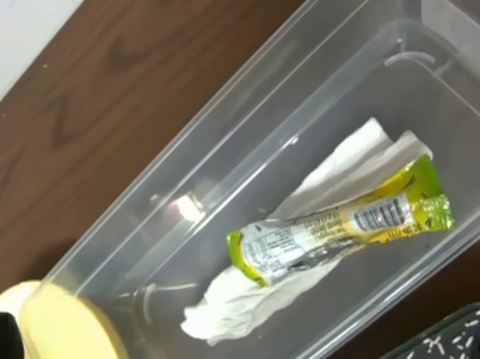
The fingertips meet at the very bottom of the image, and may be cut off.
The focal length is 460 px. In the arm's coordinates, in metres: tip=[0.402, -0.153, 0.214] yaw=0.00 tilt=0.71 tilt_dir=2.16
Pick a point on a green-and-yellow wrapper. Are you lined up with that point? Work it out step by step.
Green-and-yellow wrapper: pixel (343, 225)
Where the gripper would land if it went straight down: (388, 288)
Offset right in the picture ≈ -0.014 m
Offset up in the picture ≈ 0.037 m
Picture right, in the arm's axes = (cos(yaw), sin(yaw)) = (cos(0.00), sin(0.00)) = (1.000, 0.000)
Picture up, in the arm's axes = (-sin(yaw), cos(yaw)) = (0.000, 1.000)
Move = offset right × picture right + offset up × picture up = -0.014 × (1.000, 0.000) + 0.037 × (0.000, 1.000) = (-0.014, 0.037) m
New position = tip + move = (0.402, -0.153) + (-0.014, 0.037) = (0.388, -0.116) m
Distance to move = √((-0.014)² + 0.037²) = 0.040 m
Lined up (within 0.02 m)? 0.040 ≥ 0.02, so no
